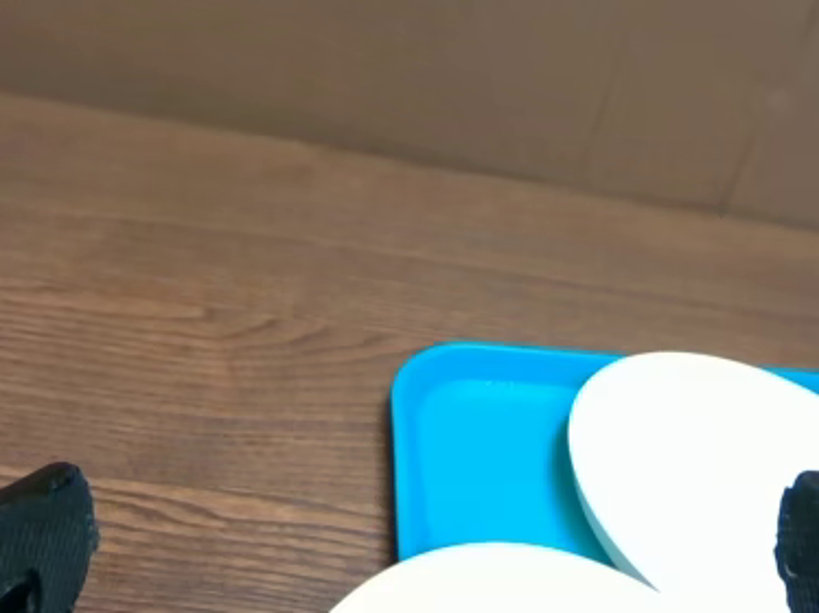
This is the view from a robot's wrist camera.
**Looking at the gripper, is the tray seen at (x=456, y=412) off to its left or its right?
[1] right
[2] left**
[1] right

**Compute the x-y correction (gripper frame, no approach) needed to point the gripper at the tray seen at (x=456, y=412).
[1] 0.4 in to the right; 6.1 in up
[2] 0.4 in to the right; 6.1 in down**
[2] 0.4 in to the right; 6.1 in down

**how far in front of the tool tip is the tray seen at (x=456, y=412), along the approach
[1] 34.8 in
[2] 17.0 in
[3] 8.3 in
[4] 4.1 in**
[3] 8.3 in

